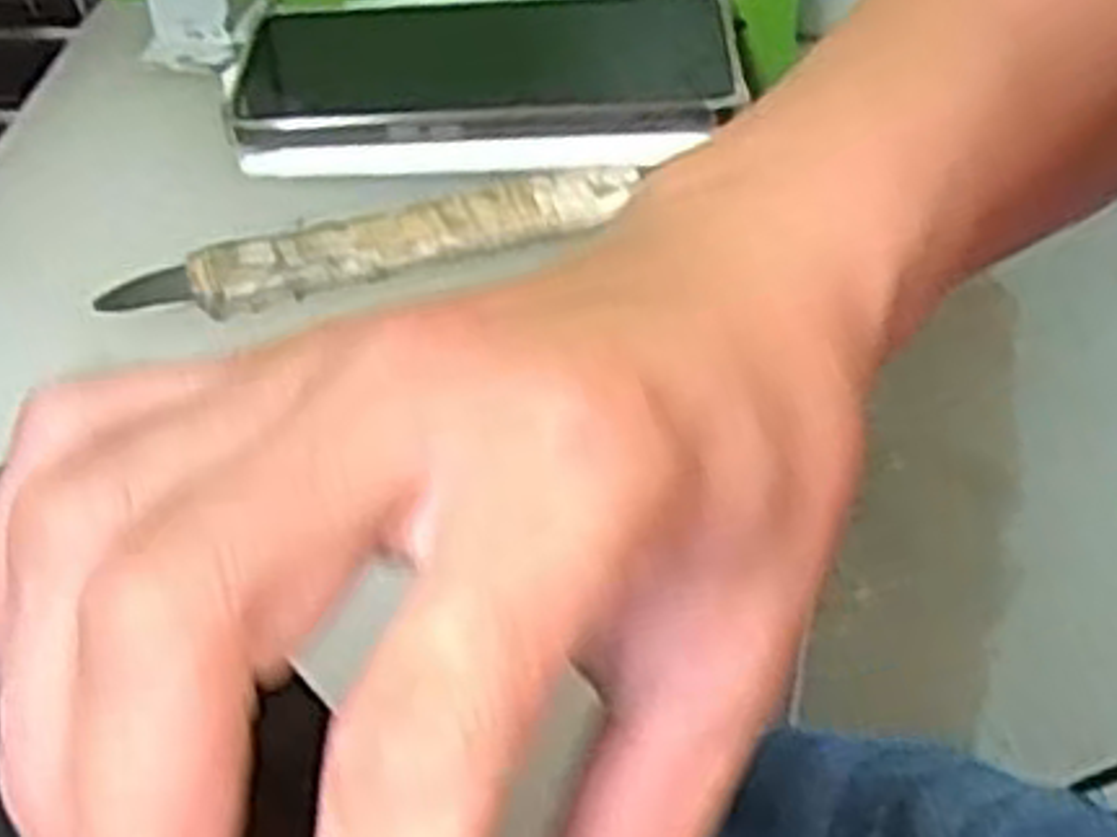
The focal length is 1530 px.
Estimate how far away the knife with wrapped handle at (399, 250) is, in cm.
45.1
